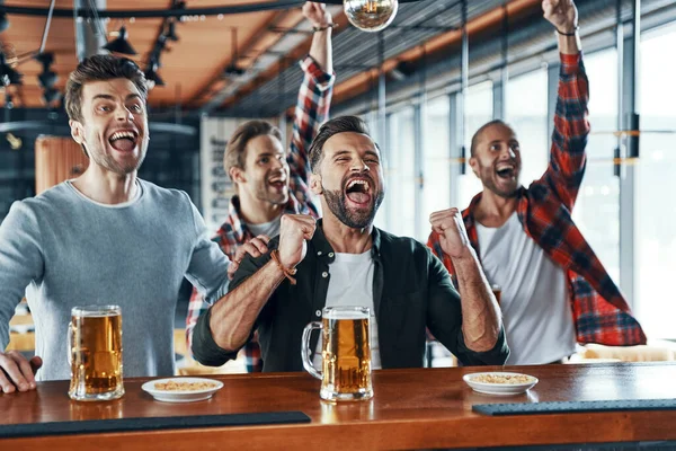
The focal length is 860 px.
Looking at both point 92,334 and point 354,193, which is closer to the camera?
point 92,334

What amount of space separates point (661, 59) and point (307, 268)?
5.37 meters

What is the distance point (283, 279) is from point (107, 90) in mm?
716

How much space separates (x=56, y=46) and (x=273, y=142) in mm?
9030

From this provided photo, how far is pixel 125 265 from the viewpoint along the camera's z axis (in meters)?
2.34

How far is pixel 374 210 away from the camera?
231 centimetres

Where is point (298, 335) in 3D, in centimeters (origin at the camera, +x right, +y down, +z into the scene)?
(-11, 30, 233)

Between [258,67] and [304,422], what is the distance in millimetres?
11622

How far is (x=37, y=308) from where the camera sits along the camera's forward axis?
7.55 ft

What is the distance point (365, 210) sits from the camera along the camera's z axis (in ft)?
7.52

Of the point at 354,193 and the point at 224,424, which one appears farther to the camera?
the point at 354,193

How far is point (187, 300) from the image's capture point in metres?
4.31

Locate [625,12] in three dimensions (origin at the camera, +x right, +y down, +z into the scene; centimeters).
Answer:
(207, -153, 616)

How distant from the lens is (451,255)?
2.15m

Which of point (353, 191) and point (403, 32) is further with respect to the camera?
point (403, 32)

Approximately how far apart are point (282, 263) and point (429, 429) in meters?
0.65

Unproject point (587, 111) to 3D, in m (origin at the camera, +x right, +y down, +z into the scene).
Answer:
(1.01, -0.46, 3.49)

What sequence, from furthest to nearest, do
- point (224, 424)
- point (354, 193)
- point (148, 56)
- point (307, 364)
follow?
point (148, 56) → point (354, 193) → point (307, 364) → point (224, 424)

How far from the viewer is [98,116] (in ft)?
7.51

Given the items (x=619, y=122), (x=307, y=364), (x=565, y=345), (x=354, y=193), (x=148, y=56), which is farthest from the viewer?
(x=148, y=56)

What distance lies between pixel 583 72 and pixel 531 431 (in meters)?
2.19

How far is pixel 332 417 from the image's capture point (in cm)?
157

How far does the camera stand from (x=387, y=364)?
2.30m
